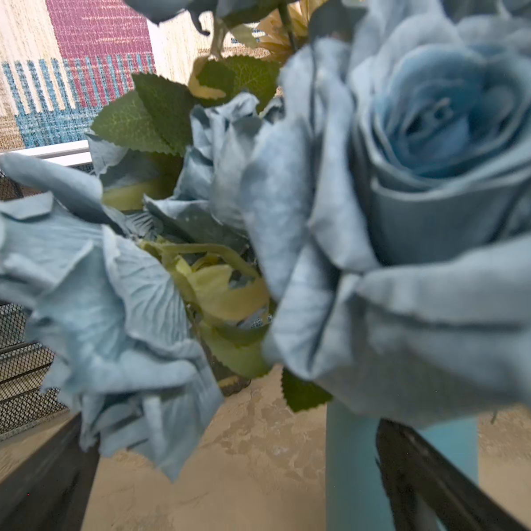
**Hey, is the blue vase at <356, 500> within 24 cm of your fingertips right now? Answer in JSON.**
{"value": true}

